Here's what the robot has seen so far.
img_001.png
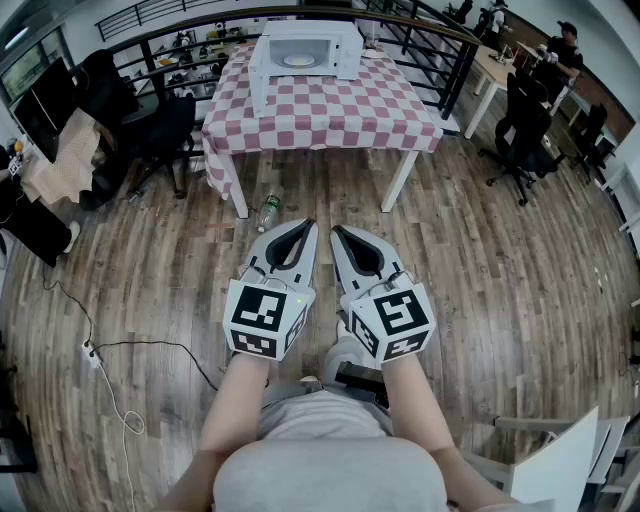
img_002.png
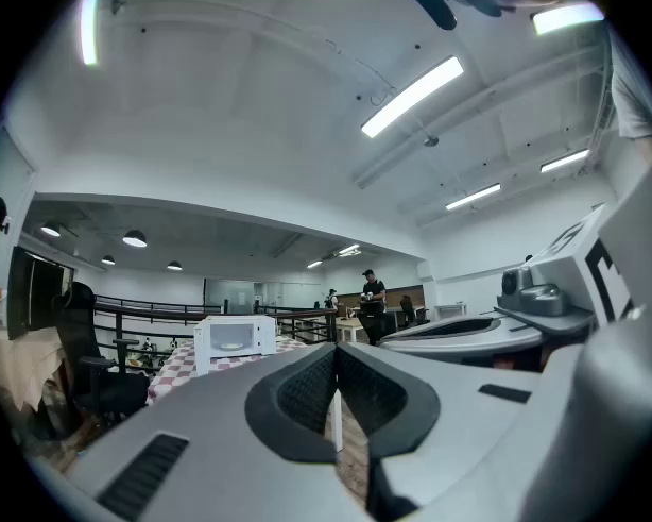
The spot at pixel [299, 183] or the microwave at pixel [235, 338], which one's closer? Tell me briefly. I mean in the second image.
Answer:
The microwave at pixel [235, 338] is nearer the lens.
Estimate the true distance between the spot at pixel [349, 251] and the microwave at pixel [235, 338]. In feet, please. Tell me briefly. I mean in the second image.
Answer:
Around 15.6 ft.
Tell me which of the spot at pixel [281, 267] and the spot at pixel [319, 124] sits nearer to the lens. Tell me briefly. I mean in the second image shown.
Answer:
Should be the spot at pixel [319, 124].
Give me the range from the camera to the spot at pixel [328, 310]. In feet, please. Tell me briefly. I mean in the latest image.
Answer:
The camera is 7.2 ft from the spot at pixel [328, 310].
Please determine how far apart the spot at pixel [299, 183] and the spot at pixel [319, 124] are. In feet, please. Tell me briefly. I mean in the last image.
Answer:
Close to 3.3 ft.
